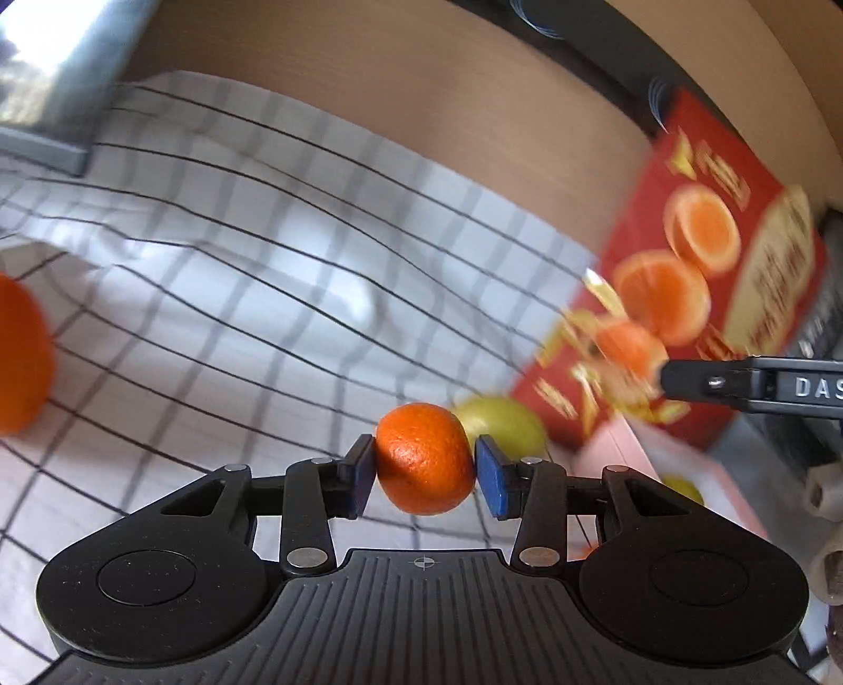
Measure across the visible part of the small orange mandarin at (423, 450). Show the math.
Actual size ≈ 4.1 cm
Edges: (418, 403), (430, 515)
Size in the image = √((430 - 418)² + (515 - 403)²) = 113 px
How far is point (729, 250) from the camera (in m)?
0.257
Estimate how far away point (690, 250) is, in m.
0.265
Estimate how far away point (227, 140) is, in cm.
26.5
